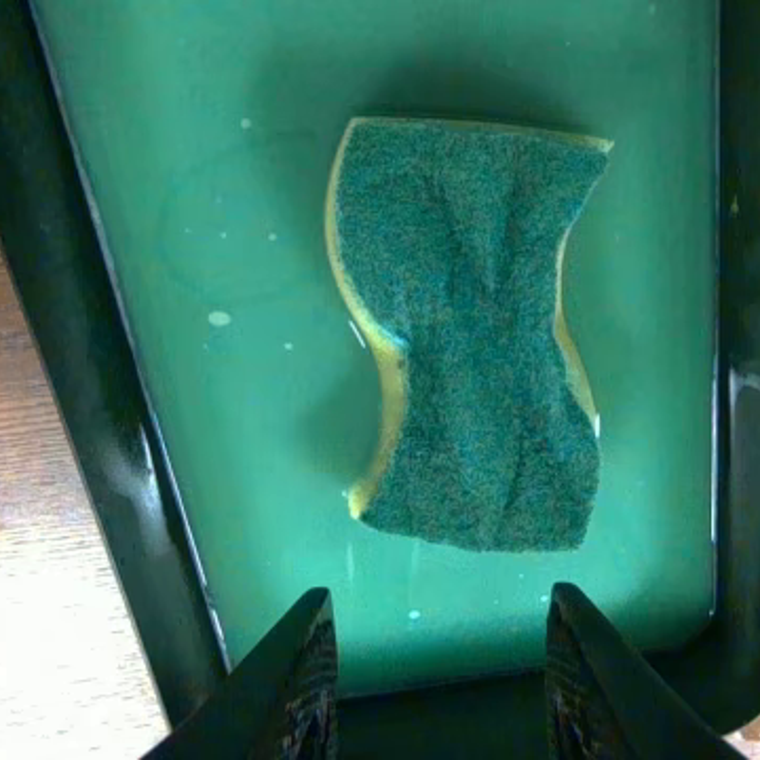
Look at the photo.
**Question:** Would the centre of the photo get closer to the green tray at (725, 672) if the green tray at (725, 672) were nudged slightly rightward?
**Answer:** No.

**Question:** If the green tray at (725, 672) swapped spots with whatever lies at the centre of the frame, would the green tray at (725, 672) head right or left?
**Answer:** Left.

